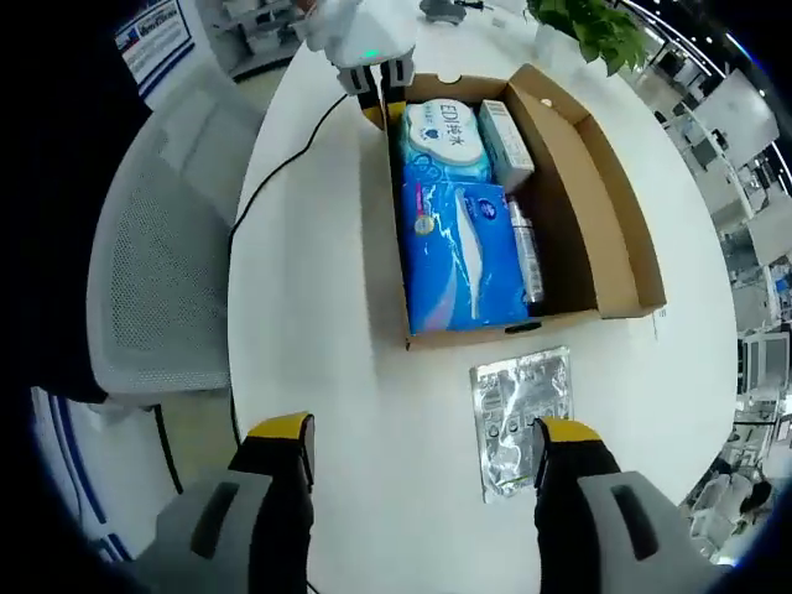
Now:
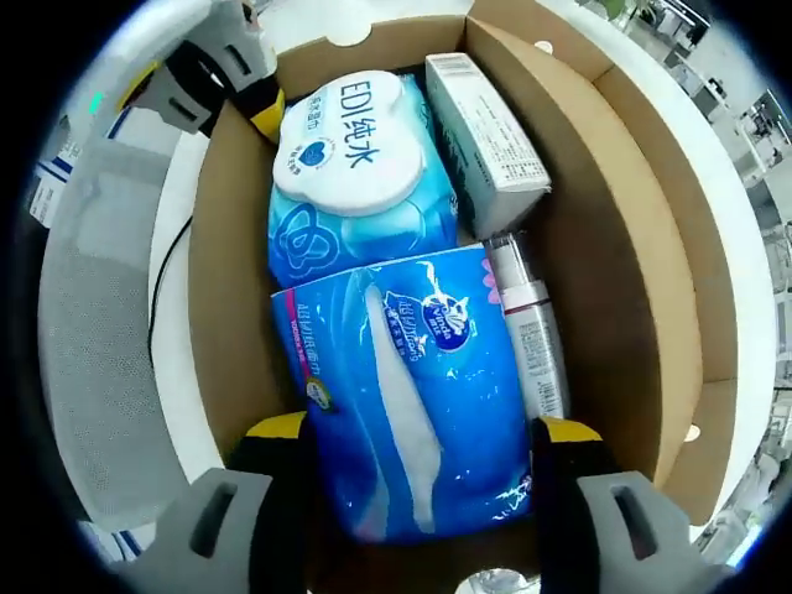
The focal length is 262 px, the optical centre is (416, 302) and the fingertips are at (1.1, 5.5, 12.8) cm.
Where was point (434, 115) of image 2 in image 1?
[481, 132]
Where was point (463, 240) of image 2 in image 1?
[494, 184]
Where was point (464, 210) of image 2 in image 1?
[493, 176]
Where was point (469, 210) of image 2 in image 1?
[495, 177]
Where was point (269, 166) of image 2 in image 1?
[389, 133]
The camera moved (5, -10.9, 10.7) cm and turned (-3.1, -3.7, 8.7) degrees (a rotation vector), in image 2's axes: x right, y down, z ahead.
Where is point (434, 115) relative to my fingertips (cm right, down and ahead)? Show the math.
Match in image 1: (481, 132)
Lens distortion: too large to triangulate
Depth by eye ≈ 13.5 cm
Right of the camera ≈ 1.2 cm
Down from the camera ≈ -11.9 cm
Offset = (right, down, depth) - fingertips = (1.2, -11.9, 13.5) - (1.1, 5.5, 12.8) = (0.1, -17.4, 0.7) cm
Between the fingers? no
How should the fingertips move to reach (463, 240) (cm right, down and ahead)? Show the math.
Match in image 1: (494, 184)
Lens distortion: too large to triangulate
Depth by eye ≈ 15.1 cm
Right of the camera ≈ 2.8 cm
Down from the camera ≈ -3.7 cm
Offset = (right, down, depth) - fingertips = (2.8, -3.7, 15.1) - (1.1, 5.5, 12.8) = (1.7, -9.2, 2.3) cm
Between the fingers? no
